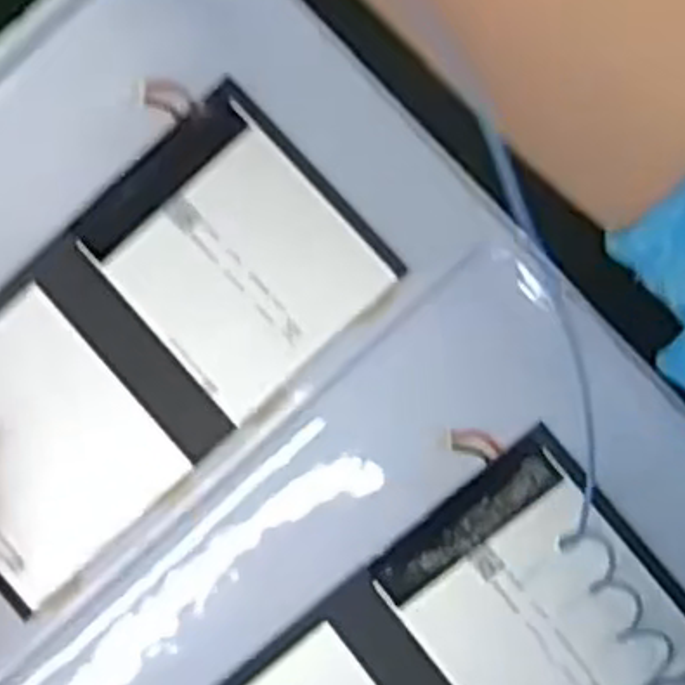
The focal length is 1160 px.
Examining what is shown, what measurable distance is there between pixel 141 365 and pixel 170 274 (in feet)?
0.106

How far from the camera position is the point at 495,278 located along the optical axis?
384 mm

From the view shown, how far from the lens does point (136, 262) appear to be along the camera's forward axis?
0.397 metres

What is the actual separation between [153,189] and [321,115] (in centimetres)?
6.3

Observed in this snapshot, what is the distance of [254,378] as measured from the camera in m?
0.390

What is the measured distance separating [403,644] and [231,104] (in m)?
0.191

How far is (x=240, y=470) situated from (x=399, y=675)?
8.6cm

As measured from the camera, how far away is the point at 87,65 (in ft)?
1.318

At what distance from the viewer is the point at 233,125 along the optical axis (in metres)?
0.400

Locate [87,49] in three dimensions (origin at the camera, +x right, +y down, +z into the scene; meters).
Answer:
(-0.087, -0.099, 0.402)

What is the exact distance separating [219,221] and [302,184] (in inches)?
1.21

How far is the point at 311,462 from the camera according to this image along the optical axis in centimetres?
38.5

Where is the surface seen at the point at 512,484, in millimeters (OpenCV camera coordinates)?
(56, 47, 383)

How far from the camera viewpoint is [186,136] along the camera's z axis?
0.401m

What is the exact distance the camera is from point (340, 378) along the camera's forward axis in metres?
0.389

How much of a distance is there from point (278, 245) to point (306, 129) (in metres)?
0.040

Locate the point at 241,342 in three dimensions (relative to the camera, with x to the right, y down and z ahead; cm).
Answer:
(-3.4, 0.0, 39.2)

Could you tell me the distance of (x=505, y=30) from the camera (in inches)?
12.06
